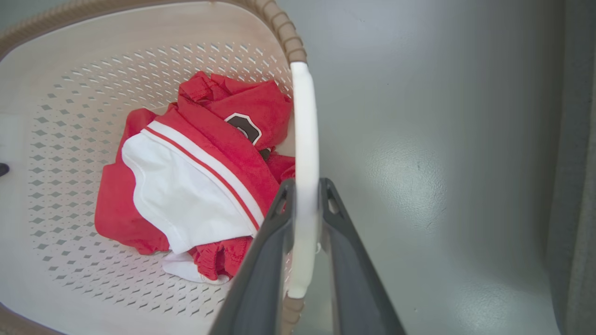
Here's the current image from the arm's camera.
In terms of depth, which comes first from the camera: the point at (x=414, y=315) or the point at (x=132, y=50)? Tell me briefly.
The point at (x=132, y=50) sits closer.
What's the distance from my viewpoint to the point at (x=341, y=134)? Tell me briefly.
The point at (x=341, y=134) sits about 280 mm away.
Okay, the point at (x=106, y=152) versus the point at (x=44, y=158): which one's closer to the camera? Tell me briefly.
The point at (x=44, y=158) is the nearer one.
